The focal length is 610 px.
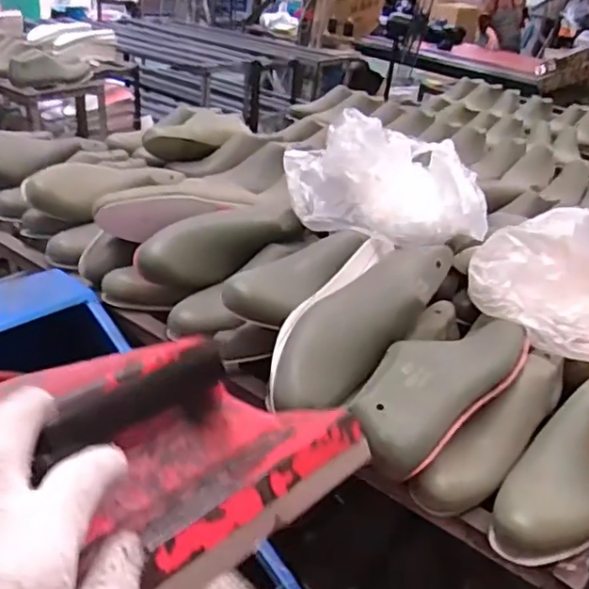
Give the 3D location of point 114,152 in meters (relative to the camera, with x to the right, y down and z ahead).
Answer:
(-0.346, -0.272, 1.175)

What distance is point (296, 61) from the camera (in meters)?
2.630

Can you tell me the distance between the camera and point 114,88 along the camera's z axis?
230.2cm

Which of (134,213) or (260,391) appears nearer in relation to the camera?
(260,391)

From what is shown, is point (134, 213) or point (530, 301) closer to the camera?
point (530, 301)

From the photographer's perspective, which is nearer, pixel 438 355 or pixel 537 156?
pixel 438 355

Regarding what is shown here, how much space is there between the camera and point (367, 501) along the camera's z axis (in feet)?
2.715

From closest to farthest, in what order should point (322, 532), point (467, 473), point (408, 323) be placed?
1. point (467, 473)
2. point (408, 323)
3. point (322, 532)

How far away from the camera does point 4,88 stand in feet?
5.987

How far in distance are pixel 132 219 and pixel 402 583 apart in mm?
586

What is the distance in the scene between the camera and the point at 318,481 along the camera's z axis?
41.0 cm

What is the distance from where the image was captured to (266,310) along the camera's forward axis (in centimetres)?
68.0

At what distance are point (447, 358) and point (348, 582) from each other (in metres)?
0.355

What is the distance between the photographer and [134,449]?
392mm

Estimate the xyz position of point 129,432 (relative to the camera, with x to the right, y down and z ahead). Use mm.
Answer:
(-107, 90, 398)

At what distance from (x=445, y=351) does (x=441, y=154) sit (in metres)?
0.288

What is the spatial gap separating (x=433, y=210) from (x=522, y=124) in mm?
1203

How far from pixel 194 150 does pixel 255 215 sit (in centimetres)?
41.8

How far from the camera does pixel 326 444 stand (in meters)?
0.420

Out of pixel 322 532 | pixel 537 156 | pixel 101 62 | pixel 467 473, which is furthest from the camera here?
pixel 101 62

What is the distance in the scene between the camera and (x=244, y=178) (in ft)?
3.999

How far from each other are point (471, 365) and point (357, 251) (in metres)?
0.201

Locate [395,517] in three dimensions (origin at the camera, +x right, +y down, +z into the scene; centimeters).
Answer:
(13.3, 29.5, 80.6)
